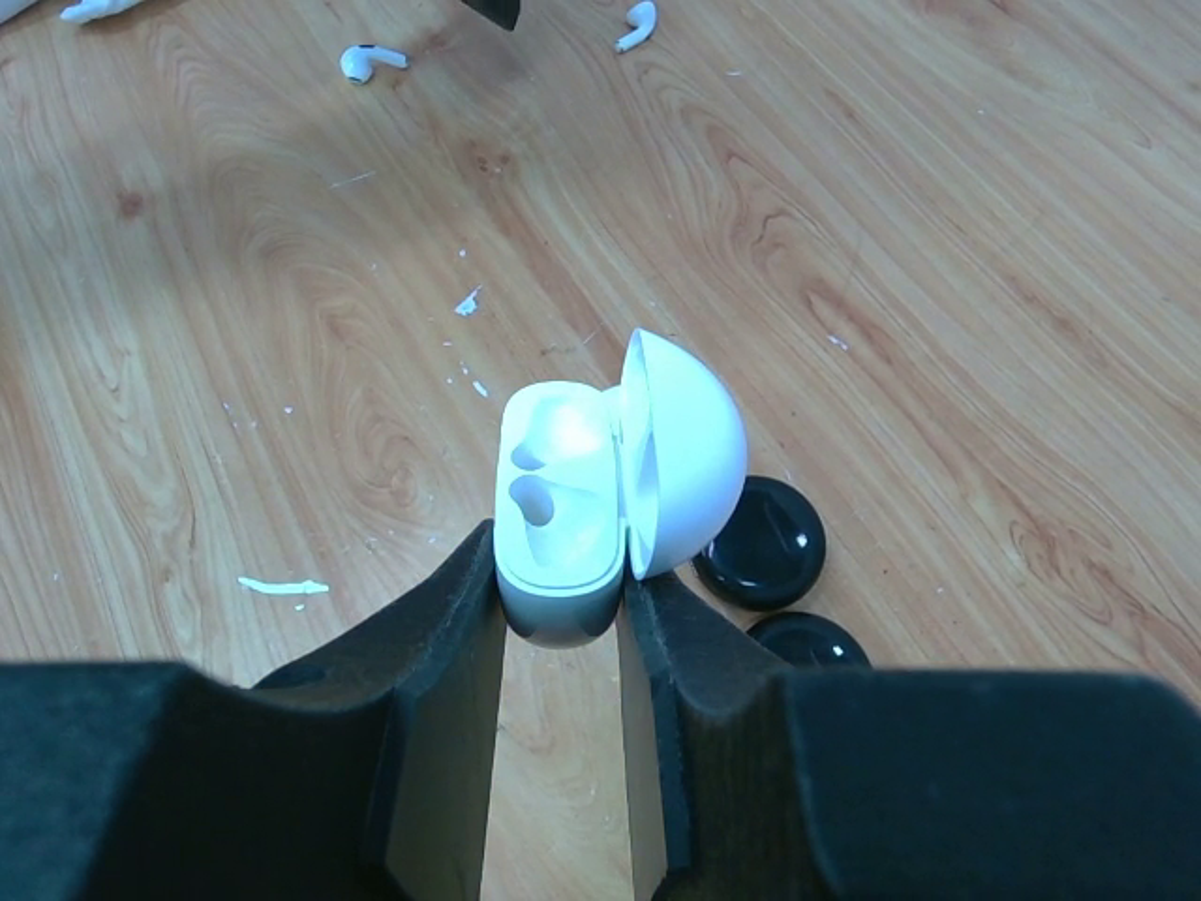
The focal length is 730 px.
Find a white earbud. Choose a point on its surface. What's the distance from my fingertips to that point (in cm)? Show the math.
Where the fingertips would meet: at (563, 542), depth: about 14.9 cm
White earbud: at (361, 57), depth: about 36.7 cm
Ahead = object depth - fingertip depth = 36.7 - 14.9 = 21.8 cm
Right of the fingertips: about -11.2 cm
Down from the fingertips: about -21.6 cm
Distance = sqrt(ahead^2 + right^2 + down^2) = sqrt(21.8^2 + (-11.2)^2 + (-21.6)^2) = 32.7 cm
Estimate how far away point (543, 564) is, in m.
0.109
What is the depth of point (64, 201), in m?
0.342
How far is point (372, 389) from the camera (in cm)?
30.1
